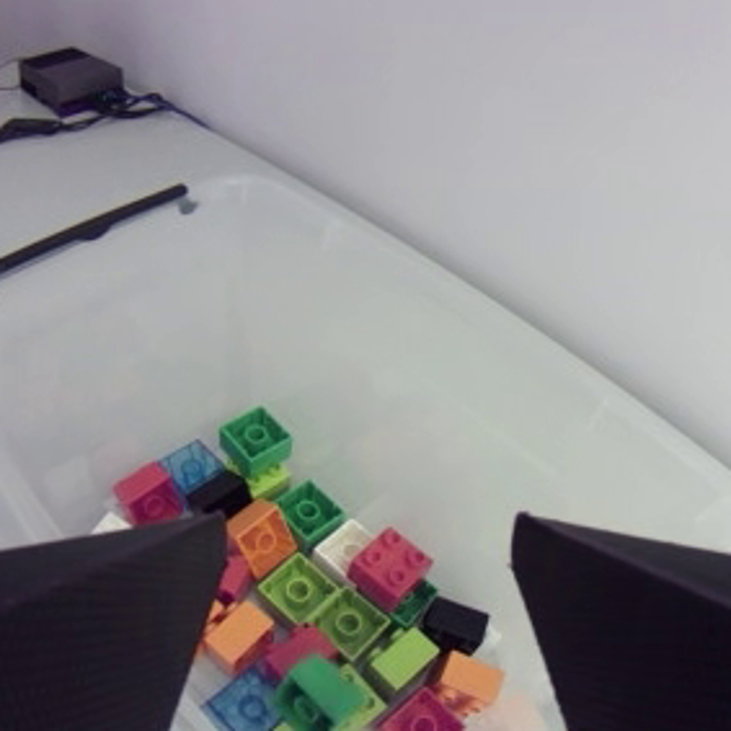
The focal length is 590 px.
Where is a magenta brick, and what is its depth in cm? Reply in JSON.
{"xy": [391, 564], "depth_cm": 29.0}
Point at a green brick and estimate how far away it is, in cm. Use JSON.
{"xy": [254, 440], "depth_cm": 34.3}
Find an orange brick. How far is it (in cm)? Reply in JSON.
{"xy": [259, 533], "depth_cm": 30.7}
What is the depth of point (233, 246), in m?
0.29
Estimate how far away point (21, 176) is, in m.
0.61
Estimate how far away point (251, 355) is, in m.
0.33
